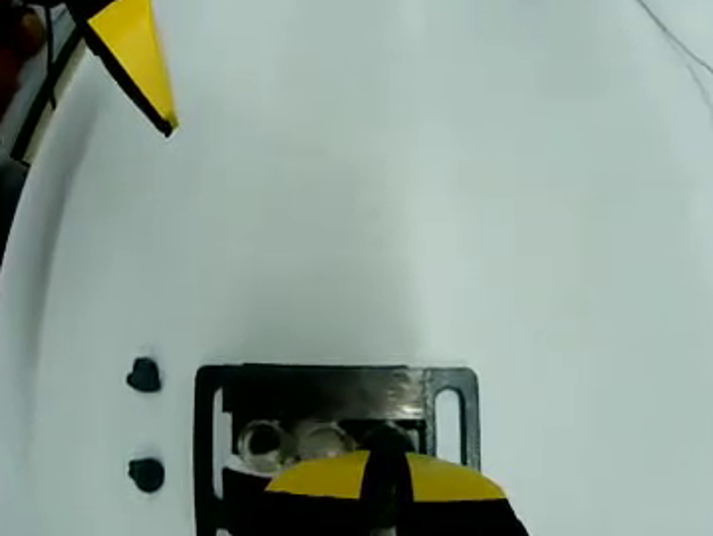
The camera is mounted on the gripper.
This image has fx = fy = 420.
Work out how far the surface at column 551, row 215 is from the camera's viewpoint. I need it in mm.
Approx. 221 mm.
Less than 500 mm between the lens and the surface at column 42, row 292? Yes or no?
Yes.
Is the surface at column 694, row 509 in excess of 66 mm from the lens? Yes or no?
Yes.
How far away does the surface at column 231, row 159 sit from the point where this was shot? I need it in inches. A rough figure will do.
Approx. 9 in.
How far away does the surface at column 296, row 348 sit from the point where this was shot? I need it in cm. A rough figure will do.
Approx. 20 cm.
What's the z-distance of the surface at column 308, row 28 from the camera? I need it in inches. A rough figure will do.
Approx. 11 in.
